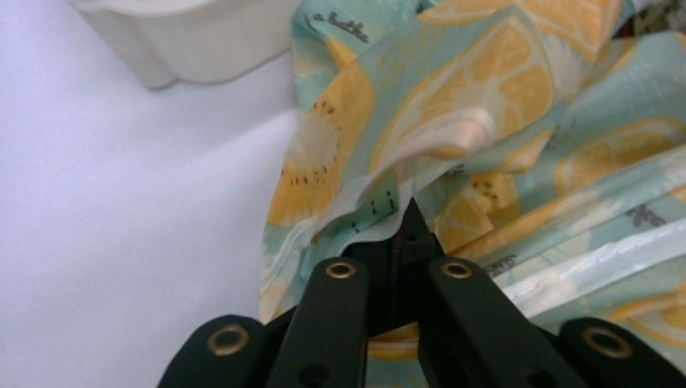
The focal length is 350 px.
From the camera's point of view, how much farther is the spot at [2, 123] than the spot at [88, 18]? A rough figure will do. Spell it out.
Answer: Twenty-nine millimetres
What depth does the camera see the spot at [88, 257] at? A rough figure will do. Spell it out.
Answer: One hundred eleven millimetres
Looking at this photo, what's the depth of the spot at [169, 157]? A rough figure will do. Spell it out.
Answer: One hundred twenty-three millimetres
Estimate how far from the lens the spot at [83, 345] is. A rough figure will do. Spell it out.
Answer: One hundred three millimetres
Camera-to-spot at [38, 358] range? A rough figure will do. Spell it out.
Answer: One hundred two millimetres
